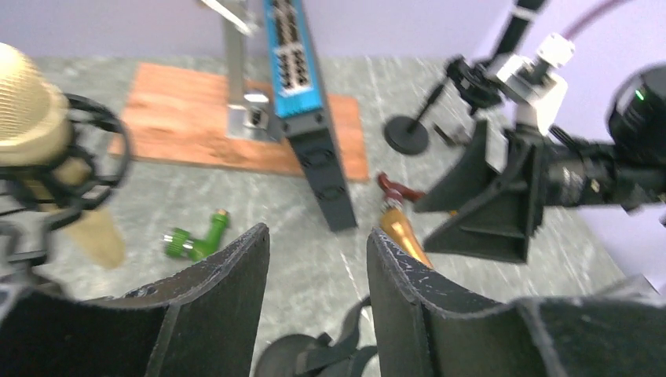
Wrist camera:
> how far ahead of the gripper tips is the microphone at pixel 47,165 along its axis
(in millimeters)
44
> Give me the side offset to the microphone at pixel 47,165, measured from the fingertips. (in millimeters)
left by 150
